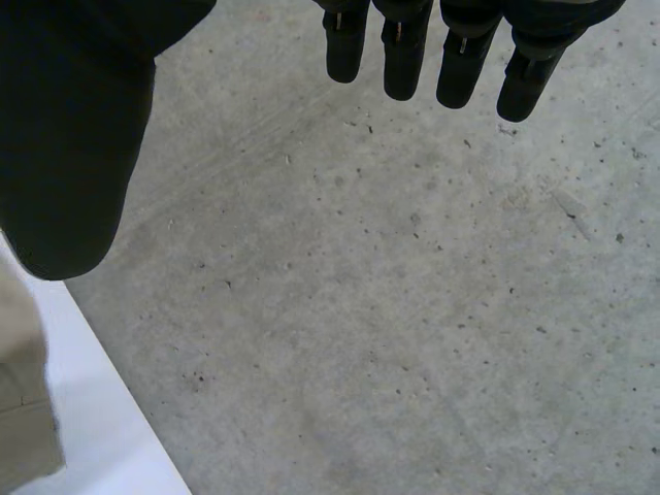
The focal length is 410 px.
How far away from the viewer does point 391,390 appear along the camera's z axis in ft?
1.570

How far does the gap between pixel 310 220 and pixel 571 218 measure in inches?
12.83

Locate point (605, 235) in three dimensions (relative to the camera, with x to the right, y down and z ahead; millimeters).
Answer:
(347, -11, 500)

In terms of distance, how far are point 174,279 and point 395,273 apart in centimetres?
27.1

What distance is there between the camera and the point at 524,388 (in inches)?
18.76

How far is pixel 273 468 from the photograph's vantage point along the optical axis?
0.469m

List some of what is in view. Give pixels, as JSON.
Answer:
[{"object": "tan shorts", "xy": [21, 414]}]

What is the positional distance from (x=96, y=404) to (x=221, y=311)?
158 mm

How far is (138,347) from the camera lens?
490mm

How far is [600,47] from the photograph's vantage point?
1.756 feet

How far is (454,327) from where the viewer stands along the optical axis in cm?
48.7

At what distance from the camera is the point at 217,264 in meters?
0.503

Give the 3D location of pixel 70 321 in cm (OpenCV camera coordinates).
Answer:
(-29.5, 8.9, 46.4)

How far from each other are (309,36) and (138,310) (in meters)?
0.419

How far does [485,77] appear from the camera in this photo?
1.741ft
